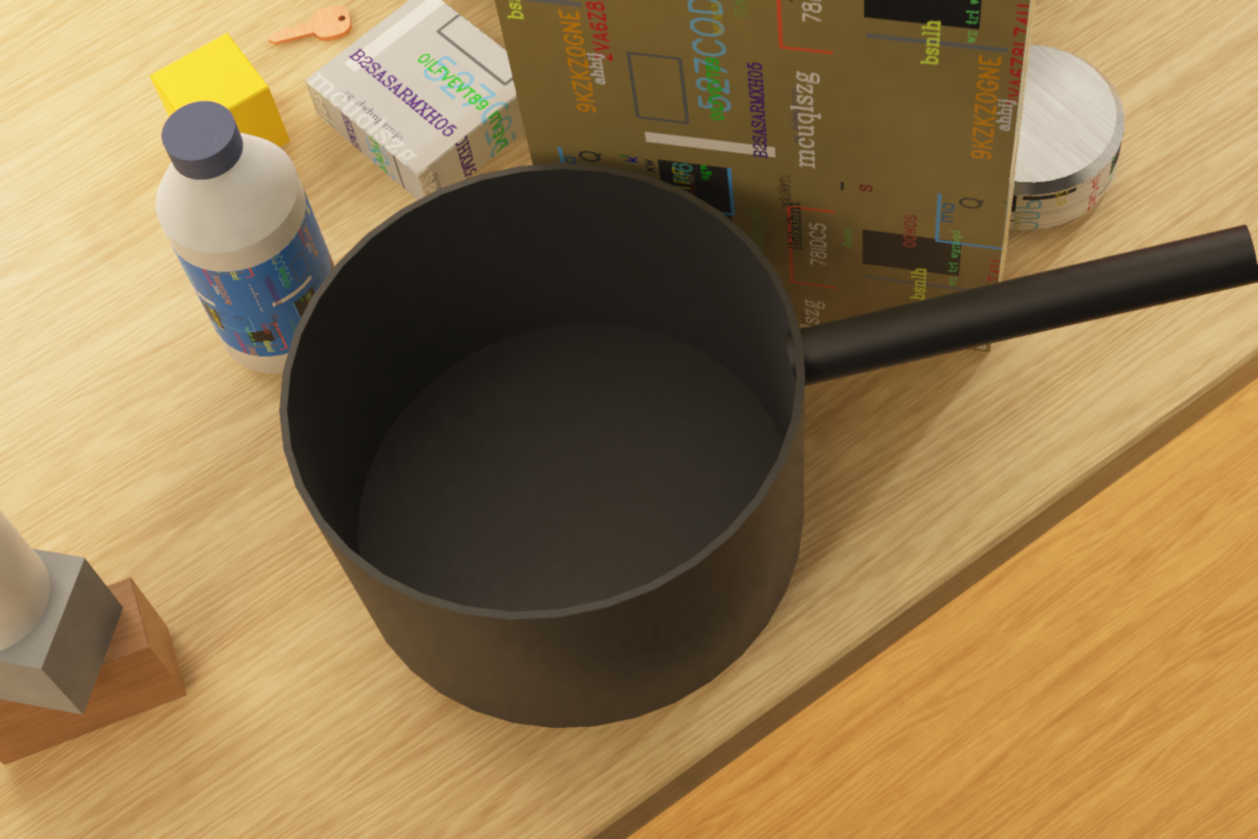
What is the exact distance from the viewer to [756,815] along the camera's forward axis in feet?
5.115

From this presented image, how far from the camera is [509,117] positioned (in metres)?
0.939

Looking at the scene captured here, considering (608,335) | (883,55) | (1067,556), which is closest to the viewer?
(883,55)

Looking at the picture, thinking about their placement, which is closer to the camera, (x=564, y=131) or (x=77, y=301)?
(x=564, y=131)

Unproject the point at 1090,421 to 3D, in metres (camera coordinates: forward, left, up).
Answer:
(0.850, -0.197, -0.001)

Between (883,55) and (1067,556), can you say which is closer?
(883,55)

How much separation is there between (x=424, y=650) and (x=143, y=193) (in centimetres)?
31.6

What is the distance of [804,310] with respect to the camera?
0.875 meters

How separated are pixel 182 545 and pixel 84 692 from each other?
10.8cm

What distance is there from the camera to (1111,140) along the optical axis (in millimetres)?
879

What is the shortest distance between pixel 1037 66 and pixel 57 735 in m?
0.517

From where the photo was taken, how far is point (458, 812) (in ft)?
2.595

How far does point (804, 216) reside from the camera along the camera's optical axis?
0.813 m

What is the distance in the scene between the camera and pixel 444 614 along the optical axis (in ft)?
2.344

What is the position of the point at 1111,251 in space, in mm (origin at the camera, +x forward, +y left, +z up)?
(891, -216, 75)

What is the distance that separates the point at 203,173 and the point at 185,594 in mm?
183

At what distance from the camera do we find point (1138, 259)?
0.725 meters
